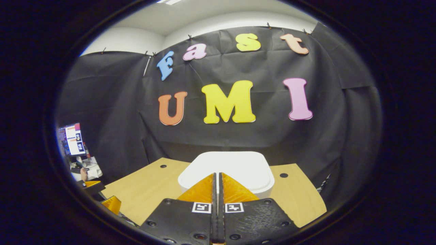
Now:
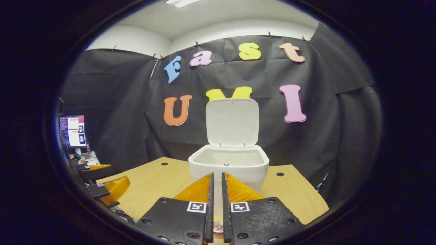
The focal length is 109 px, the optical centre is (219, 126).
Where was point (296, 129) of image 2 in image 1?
[302, 127]
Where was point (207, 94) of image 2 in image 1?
[203, 89]
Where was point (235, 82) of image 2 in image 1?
[234, 76]
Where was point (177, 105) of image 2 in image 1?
[172, 104]
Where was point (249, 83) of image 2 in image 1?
[248, 76]
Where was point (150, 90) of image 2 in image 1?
[143, 88]
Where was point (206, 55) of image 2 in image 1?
[201, 48]
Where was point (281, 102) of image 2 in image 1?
[285, 97]
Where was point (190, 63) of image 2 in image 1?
[184, 57]
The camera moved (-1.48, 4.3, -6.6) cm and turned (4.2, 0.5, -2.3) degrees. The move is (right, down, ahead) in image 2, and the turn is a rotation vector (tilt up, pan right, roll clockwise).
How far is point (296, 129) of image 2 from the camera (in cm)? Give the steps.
Match in image 1: (302, 127)
Lens distortion: too large to triangulate
Depth by eye ≈ 61.1 cm
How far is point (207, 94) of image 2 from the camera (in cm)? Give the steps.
Match in image 1: (203, 89)
Lens distortion: too large to triangulate
Depth by eye ≈ 82.0 cm
